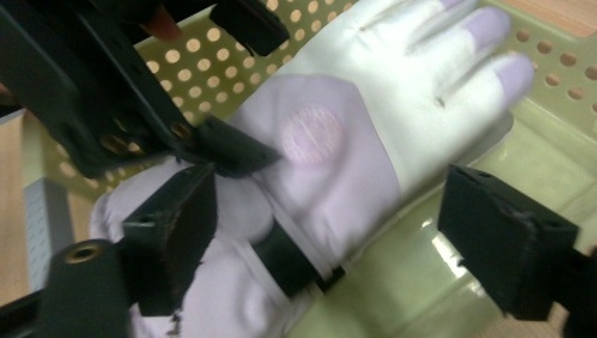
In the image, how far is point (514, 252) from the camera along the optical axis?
6.6cm

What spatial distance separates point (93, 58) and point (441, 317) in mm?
187

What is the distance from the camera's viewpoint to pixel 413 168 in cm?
13.5

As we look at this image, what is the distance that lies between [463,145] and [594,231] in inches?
3.52

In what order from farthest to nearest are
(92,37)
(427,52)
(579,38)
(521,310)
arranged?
(579,38) → (427,52) → (92,37) → (521,310)

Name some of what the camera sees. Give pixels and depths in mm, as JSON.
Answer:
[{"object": "glove", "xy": [352, 148], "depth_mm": 136}, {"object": "basket", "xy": [556, 78], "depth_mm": 190}]

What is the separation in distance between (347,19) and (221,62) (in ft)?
0.309

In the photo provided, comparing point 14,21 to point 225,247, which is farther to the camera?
point 225,247

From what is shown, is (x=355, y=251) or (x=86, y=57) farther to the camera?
(x=355, y=251)

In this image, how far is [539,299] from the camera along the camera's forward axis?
0.065 metres

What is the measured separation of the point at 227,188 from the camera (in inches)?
5.27

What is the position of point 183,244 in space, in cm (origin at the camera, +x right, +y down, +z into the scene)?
(-2.7, 1.8, 7.2)

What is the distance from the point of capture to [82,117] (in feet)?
0.309

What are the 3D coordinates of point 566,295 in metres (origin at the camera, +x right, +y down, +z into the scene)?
(0.054, 0.026, 0.062)

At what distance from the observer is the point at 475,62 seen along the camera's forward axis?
0.496 feet

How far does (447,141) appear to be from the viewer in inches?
5.47

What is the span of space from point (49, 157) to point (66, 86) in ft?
0.288

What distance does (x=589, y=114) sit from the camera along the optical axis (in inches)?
7.23
